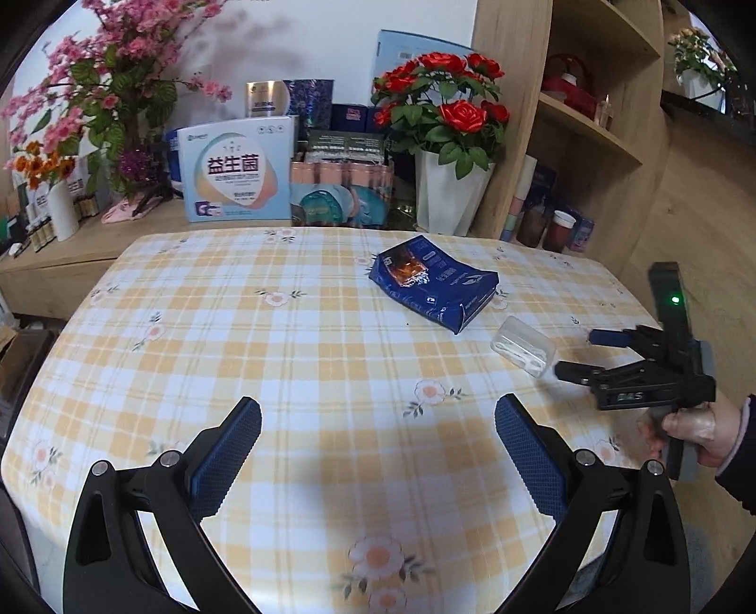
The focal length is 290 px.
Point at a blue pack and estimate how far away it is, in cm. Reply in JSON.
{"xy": [416, 274], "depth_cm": 40.8}
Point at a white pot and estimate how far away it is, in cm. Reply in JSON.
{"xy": [447, 203], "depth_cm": 56.3}
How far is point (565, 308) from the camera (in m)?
0.43
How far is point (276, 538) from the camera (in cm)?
15.6
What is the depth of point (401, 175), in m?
0.74
